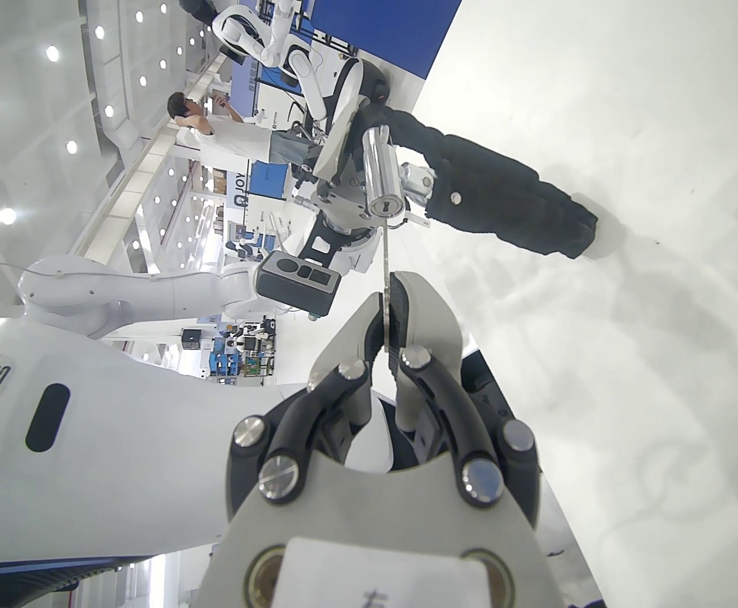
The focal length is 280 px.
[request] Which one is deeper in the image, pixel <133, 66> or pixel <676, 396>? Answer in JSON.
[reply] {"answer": "pixel <133, 66>"}
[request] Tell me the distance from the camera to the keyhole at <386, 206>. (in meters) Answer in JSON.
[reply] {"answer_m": 0.14}
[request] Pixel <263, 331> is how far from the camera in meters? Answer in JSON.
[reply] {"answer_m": 3.85}
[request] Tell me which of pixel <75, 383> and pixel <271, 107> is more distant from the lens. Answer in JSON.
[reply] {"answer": "pixel <271, 107>"}
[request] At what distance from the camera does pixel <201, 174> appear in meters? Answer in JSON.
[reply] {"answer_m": 5.32}
